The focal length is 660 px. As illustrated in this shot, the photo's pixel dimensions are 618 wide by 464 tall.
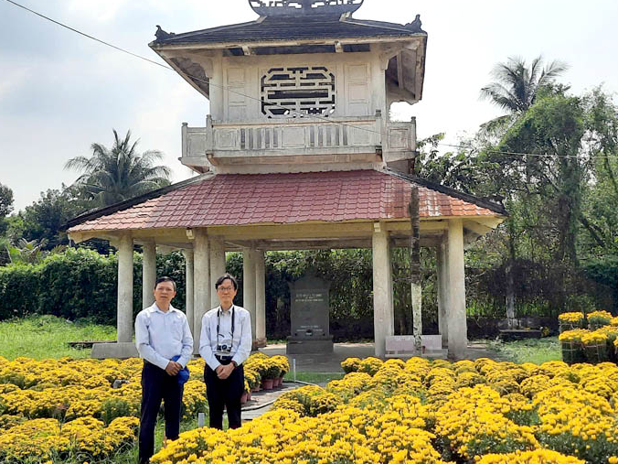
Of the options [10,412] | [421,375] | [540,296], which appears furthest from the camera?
[540,296]

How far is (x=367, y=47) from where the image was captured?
14.0 meters

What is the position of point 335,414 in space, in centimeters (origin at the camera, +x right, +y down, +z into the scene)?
(23, 153, 555)

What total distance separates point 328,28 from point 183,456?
11051 mm

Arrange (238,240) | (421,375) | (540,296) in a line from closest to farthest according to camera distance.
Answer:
(421,375)
(238,240)
(540,296)

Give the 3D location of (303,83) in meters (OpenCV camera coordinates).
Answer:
(-0.13, -3.21, 14.35)

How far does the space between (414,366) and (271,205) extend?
477 cm

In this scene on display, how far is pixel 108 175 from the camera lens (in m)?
38.2

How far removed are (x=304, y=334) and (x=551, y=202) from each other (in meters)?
9.86

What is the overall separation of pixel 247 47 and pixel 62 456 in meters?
9.73

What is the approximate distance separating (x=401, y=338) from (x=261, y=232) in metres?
3.65

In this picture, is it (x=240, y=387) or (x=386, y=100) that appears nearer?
(x=240, y=387)

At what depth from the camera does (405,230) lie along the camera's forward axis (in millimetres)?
13523

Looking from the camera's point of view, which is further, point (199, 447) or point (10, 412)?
point (10, 412)

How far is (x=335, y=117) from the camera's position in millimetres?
13523

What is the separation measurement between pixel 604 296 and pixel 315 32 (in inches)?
487

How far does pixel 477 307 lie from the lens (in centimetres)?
2103

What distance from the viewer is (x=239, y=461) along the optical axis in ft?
13.2

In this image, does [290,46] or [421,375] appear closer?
[421,375]

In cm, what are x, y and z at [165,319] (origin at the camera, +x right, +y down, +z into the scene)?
(-124, 76, 573)

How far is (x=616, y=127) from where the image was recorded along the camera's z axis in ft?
72.2

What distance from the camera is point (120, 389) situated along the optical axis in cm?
757

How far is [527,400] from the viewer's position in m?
6.65
